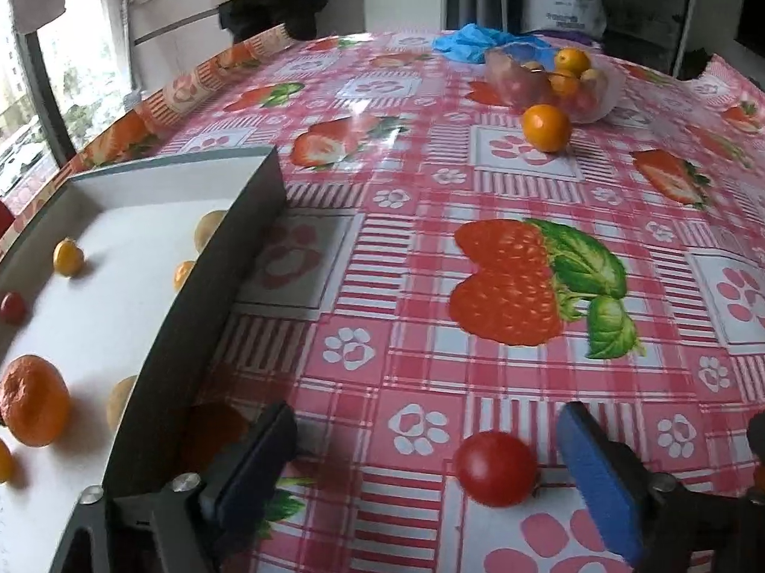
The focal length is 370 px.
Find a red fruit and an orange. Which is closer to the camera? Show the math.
Red fruit: at (510, 307), depth ~ 15.2 cm
Orange: at (547, 128), depth ~ 21.7 cm
Depths: 15.2 < 21.7
Closer to the camera: red fruit
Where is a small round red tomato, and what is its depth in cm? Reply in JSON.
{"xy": [497, 470], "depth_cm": 9.3}
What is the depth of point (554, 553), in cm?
9.1
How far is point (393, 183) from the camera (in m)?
0.209
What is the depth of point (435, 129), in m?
0.258
